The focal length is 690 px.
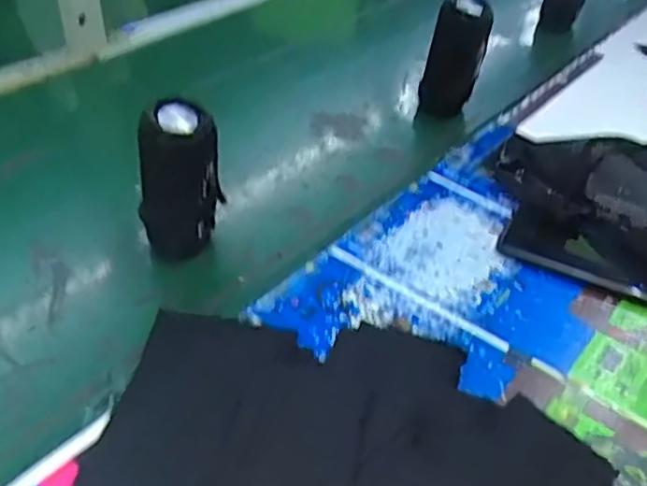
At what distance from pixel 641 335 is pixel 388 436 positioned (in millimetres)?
281

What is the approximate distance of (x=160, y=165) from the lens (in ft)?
1.88

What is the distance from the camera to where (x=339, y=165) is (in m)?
0.76

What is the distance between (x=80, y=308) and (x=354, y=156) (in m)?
0.34

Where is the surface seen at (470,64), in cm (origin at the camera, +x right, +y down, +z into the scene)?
(17.2, -20.8, 80.4)

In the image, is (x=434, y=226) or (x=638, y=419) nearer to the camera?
(x=638, y=419)

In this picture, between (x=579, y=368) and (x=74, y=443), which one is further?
(x=579, y=368)

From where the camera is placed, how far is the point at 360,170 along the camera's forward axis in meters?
0.76

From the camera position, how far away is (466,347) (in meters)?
0.58

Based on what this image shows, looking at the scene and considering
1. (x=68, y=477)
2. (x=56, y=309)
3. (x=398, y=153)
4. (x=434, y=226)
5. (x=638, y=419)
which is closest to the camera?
(x=68, y=477)

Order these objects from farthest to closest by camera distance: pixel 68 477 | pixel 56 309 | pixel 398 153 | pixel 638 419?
pixel 398 153 > pixel 56 309 > pixel 638 419 > pixel 68 477

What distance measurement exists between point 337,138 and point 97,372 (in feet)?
1.25

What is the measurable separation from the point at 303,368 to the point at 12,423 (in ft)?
0.70

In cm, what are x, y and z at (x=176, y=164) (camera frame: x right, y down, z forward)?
(-12.1, -6.5, 56.5)

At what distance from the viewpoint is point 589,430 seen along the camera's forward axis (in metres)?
0.51

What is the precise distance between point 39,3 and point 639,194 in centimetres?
111.6

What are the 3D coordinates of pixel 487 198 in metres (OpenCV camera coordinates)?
(0.173, -0.047, 0.725)

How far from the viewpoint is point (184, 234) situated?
2.004 feet

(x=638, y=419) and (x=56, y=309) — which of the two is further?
(x=56, y=309)

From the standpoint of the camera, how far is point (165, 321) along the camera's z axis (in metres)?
0.56

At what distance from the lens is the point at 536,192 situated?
719 mm

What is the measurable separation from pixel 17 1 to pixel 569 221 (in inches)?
43.86

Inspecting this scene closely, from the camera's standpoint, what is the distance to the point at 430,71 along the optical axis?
2.759 feet
